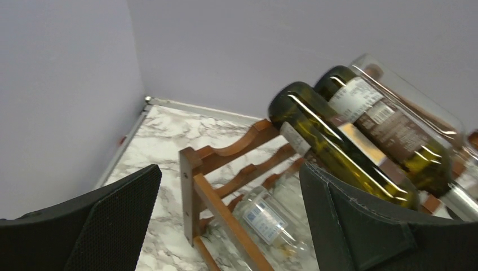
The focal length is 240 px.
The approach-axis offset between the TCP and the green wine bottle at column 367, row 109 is 160 mm.
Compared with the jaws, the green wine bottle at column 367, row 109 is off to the right.
